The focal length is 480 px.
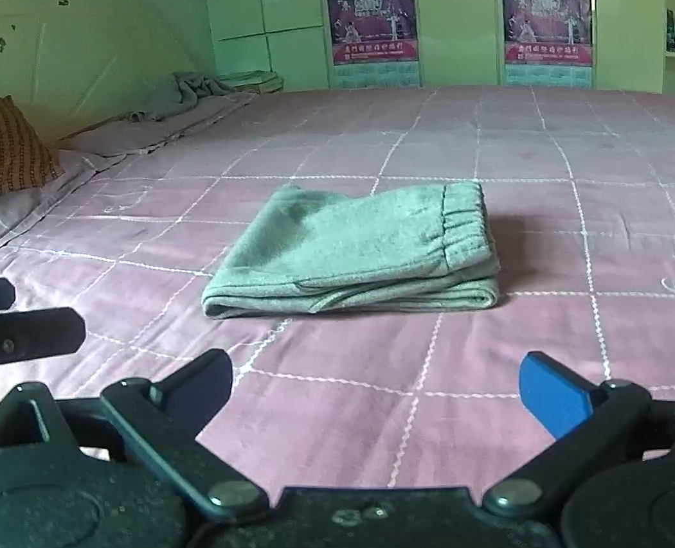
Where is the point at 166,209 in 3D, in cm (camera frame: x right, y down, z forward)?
(-29.8, -10.8, 77.8)

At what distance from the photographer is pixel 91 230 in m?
0.746

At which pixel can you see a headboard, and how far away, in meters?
(24,26), 1.095 meters

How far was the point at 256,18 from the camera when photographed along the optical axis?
2151 mm

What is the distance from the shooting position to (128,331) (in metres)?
0.457

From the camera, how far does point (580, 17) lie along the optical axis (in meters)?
1.669

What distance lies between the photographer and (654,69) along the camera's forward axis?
165.8cm

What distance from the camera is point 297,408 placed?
33.9cm

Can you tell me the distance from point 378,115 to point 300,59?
1314 millimetres

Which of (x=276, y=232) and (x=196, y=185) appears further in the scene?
(x=196, y=185)

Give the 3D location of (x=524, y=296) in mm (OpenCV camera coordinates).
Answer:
(176, 23, 424)

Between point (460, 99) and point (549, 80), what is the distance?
38.97 inches

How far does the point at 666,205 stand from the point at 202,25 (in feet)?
7.562

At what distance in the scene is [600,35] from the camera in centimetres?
167.6

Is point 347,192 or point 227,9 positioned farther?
point 227,9

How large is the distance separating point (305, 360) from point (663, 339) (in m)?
0.310

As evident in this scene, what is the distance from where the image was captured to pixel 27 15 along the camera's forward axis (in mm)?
1099

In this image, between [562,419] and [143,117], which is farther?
[143,117]
